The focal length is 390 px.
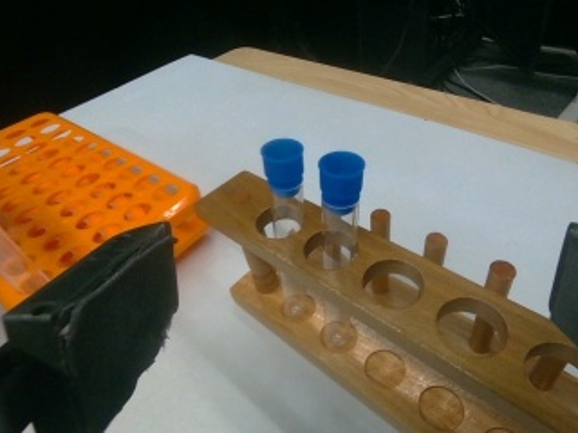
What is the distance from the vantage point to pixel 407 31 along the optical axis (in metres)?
1.446

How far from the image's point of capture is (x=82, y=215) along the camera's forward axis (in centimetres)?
27.0

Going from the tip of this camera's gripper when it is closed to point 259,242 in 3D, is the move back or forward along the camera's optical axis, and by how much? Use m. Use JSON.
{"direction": "forward", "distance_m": 0.061}

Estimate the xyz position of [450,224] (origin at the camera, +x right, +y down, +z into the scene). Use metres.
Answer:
(0.116, 0.006, 0.272)

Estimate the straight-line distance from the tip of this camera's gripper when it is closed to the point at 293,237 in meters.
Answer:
0.060

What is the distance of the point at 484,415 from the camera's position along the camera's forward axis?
0.549 ft

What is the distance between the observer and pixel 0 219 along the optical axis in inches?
11.05

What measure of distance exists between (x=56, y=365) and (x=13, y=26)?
1220 mm

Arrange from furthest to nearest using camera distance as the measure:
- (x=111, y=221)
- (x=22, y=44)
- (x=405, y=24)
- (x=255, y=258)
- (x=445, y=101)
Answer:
(x=405, y=24)
(x=22, y=44)
(x=445, y=101)
(x=111, y=221)
(x=255, y=258)

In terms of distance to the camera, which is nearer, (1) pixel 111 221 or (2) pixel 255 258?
(2) pixel 255 258

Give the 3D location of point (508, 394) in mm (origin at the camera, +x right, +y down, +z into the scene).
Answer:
(64, 52, 109)

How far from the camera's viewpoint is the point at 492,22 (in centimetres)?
176.4

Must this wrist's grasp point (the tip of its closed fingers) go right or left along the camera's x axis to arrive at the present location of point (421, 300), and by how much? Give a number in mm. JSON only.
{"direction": "right", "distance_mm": 29}

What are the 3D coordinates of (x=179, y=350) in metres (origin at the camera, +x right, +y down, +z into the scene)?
(-0.064, 0.080, 0.238)

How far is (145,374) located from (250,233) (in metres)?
0.117

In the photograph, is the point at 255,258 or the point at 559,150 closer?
the point at 255,258

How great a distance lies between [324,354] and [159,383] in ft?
0.312

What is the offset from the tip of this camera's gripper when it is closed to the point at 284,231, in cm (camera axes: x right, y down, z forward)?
(-2.0, 0.0, 6.0)

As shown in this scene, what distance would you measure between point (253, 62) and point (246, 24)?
3.468ft

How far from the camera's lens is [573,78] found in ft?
5.294

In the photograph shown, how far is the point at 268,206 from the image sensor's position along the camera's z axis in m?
0.187

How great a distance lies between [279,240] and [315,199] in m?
0.151

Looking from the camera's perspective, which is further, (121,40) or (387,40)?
(387,40)

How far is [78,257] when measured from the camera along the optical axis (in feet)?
0.793

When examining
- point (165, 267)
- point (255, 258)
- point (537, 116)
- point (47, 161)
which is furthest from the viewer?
point (537, 116)

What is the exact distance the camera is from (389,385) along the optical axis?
18.5 centimetres

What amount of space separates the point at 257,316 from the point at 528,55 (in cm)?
165.9
